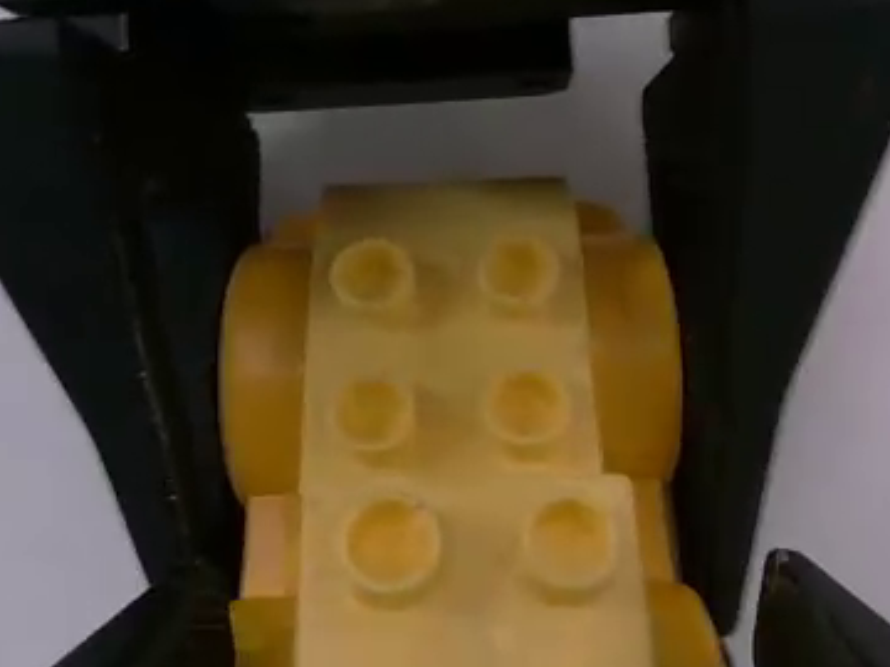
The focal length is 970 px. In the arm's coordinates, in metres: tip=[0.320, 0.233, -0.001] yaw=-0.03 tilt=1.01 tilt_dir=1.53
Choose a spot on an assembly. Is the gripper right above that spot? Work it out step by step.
Assembly: at (470, 631)
Where the gripper would land: (492, 611)
Gap right in the image ≈ -0.002 m
Gap up in the image ≈ -0.003 m
Image right, in the arm's axes = (cos(yaw), sin(yaw)) = (cos(-0.03), sin(-0.03)) = (1.000, -0.030)
Image up, in the arm's axes = (-sin(yaw), cos(yaw)) = (0.030, 1.000)
Move = gap right * image right + gap up * image up = -0.002 * (1.000, -0.030) + (-0.003) * (0.030, 1.000) = (-0.002, -0.003) m
New position = tip + move = (0.320, 0.233) + (-0.002, -0.003) = (0.318, 0.230) m
Distance to move = sqrt((-0.002)^2 + (-0.003)^2) = 0.004 m
Lined up (within 0.02 m)? 0.004 < 0.02, so yes
